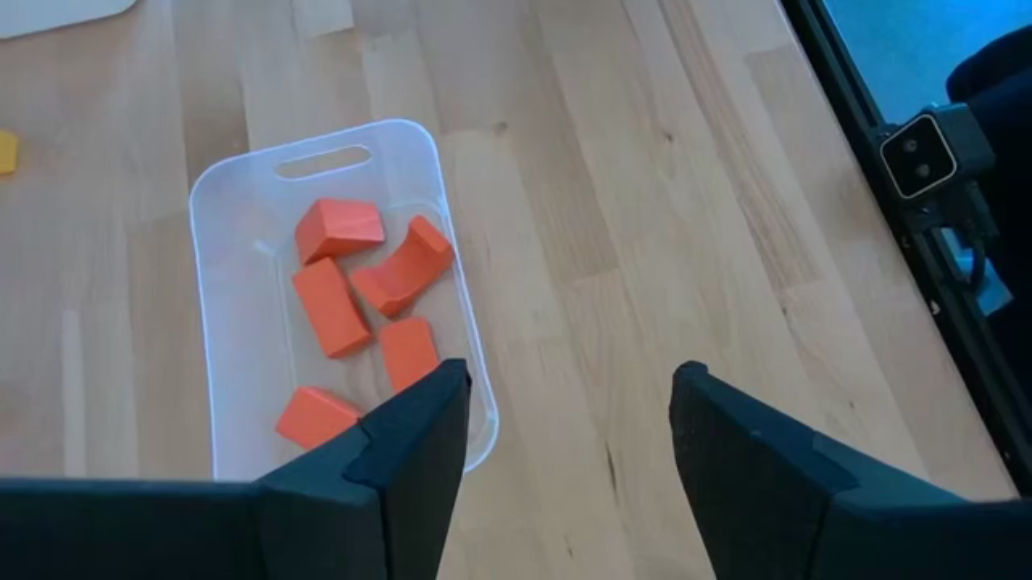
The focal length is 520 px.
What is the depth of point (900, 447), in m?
0.321
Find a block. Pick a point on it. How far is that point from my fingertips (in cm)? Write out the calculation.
Where the fingertips would meet: pixel (568, 385), depth ≈ 11.0 cm
Block: pixel (320, 282), depth ≈ 33.9 cm
Ahead = object depth - fingertip depth = 33.9 - 11.0 = 22.9 cm
Right of the fingertips ≈ -14.0 cm
Down from the fingertips ≈ -2.6 cm
Distance = sqrt(ahead^2 + right^2 + down^2) = sqrt(22.9^2 + (-14.0)^2 + (-2.6)^2) = 27.0 cm
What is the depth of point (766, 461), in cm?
6.8
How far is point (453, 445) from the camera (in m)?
0.090
